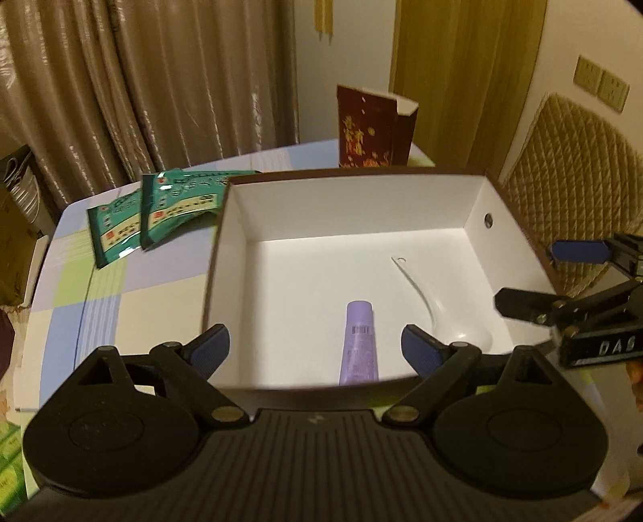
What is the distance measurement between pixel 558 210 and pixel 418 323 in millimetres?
624

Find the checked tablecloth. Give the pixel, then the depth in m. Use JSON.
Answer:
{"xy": [121, 305], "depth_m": 0.347}

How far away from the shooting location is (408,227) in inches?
16.38

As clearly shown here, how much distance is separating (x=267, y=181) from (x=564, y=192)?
29.35 inches

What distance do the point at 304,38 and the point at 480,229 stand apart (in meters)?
0.990

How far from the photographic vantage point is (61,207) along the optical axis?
1135mm

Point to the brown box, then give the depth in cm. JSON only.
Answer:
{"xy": [478, 204], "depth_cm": 37.4}

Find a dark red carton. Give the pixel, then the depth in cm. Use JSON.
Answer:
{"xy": [374, 126], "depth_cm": 41.1}

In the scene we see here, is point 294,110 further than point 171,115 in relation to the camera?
Yes

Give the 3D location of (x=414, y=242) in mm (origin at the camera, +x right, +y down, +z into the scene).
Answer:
(140, -19, 412)

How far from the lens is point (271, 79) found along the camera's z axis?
3.793ft

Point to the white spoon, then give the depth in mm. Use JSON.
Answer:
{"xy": [462, 331], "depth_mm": 324}

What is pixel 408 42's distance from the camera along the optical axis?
467 millimetres

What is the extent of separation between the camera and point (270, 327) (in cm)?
33.5

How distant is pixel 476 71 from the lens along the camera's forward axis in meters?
0.546

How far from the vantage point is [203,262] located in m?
0.396

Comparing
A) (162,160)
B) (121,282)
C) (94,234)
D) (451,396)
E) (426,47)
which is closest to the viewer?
(451,396)

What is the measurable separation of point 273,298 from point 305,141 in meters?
1.143

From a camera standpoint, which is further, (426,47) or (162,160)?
(162,160)

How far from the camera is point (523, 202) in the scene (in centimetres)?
71.6

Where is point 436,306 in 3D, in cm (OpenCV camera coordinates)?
(14.8, 6.3, 34.7)

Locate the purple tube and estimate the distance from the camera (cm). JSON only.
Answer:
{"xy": [359, 345], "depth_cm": 29.9}
